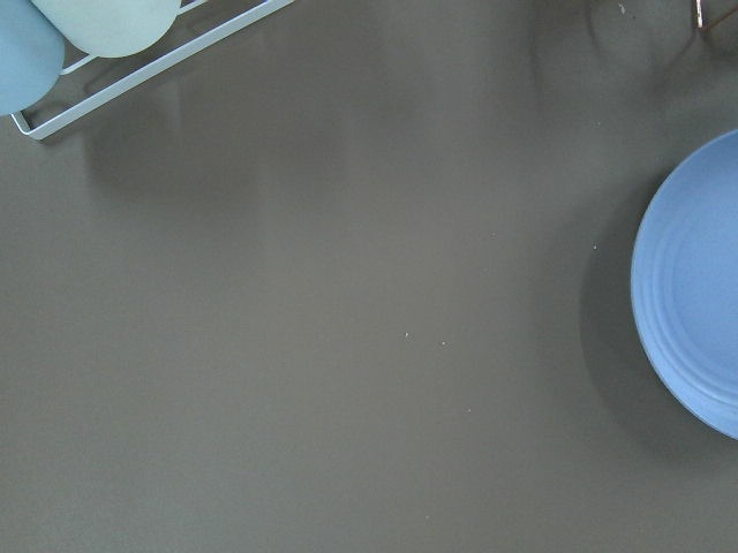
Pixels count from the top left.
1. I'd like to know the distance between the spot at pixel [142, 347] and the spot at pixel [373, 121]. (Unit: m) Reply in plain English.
The actual distance between the spot at pixel [142, 347] and the spot at pixel [373, 121] is close to 0.229 m.
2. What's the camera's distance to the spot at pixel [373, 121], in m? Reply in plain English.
Relative to the camera, the spot at pixel [373, 121] sits at a depth of 0.384 m.
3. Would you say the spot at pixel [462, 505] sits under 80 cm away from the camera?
Yes.
